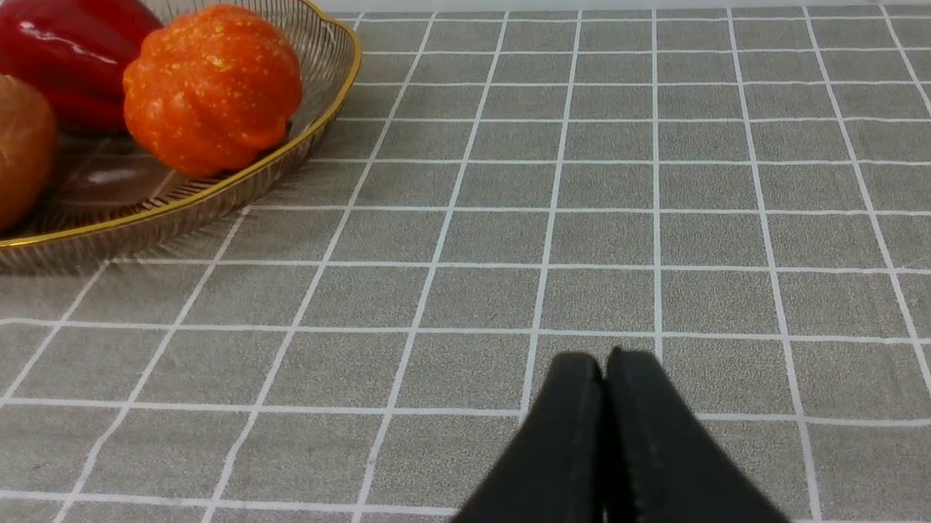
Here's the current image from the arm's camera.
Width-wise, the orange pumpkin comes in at 8cm.
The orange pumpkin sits 39cm from the camera.
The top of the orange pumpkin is 7cm above the table.
